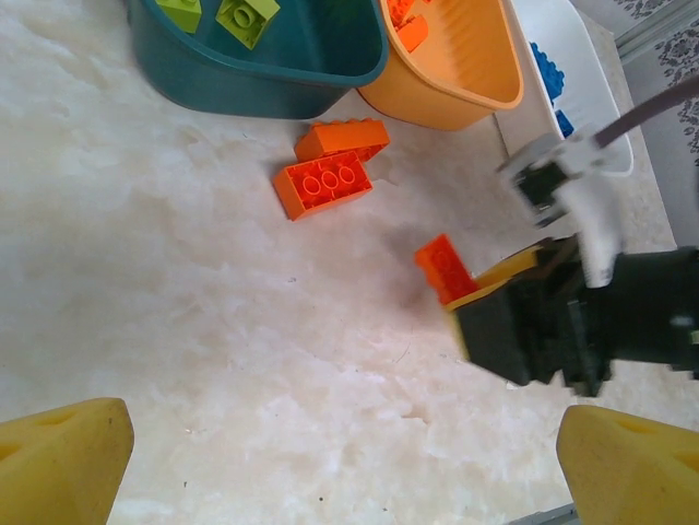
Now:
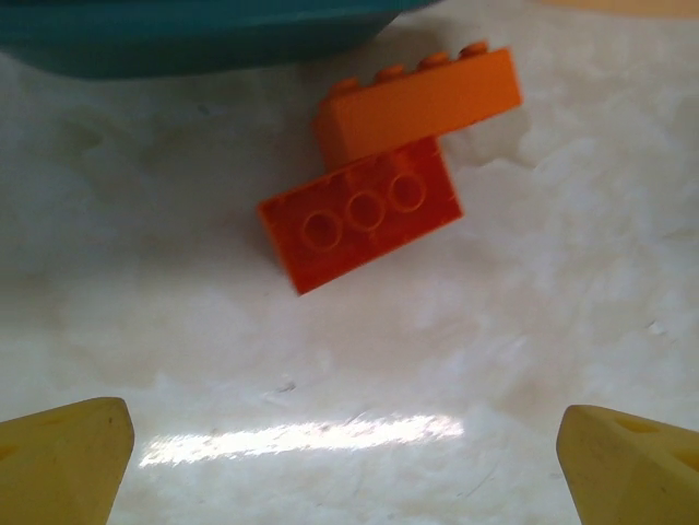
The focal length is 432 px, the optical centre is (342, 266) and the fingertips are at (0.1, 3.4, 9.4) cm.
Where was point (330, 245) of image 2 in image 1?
[316, 192]
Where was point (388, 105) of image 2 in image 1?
[338, 132]
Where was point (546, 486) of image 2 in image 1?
[439, 361]
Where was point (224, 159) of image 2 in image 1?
[254, 158]
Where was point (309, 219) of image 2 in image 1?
[306, 179]
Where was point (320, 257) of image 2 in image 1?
[312, 196]
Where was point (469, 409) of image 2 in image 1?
[389, 308]
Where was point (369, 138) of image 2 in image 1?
[332, 144]
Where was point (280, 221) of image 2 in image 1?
[294, 177]
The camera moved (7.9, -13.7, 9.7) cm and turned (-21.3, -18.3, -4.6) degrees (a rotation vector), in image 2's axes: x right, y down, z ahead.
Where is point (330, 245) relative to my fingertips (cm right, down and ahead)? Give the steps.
In image 1: (316, 192)
Lens distortion: small
With the camera's turn undone = (316, 192) rotated by (21.3, 18.3, 4.6) degrees = (480, 2)
Parallax in y = 2 - 245 = -243 px
Pixels from centre = 2 - 266 = -264 px
Depth = (focal length × move down - pixels from centre × move ahead) / parallax = (432 × (-13.7) - (-264) × 9.7) / (-243) = (-5918.4 - (-2560.8)) / (-243) = -3357.6 / (-243) = 13.8 cm
Right of the camera = (x - centre x) × depth / focal length = (330 - 342) × 13.8 / 432 = -0.4 cm
Down from the camera = (y - centre y) × depth / focal length = (245 - 266) × 13.8 / 432 = -0.7 cm
Offset = (right, down, depth) - fingertips = (-0.4, -0.7, 13.8) - (0.1, 3.4, 9.4) = (-0.5, -4.1, 4.4) cm
Between the fingers? no
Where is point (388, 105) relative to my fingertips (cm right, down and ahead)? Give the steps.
In image 1: (338, 132)
Lens distortion: small
With the camera's turn undone = (338, 132) rotated by (21.3, 18.3, 4.6) degrees = (520, -89)
Parallax in y = -89 - 105 = -194 px
Pixels from centre = -89 - 266 = -355 px
Depth = (focal length × move down - pixels from centre × move ahead) / parallax = (432 × (-13.7) - (-355) × 9.7) / (-194) = (-5918.4 - (-3443.5)) / (-194) = -2474.9 / (-194) = 12.8 cm
Right of the camera = (x - centre x) × depth / focal length = (388 - 342) × 12.8 / 432 = 1.4 cm
Down from the camera = (y - centre y) × depth / focal length = (105 - 266) × 12.8 / 432 = -4.8 cm
Offset = (right, down, depth) - fingertips = (1.4, -4.8, 12.8) - (0.1, 3.4, 9.4) = (1.3, -8.2, 3.4) cm
Between the fingers? no
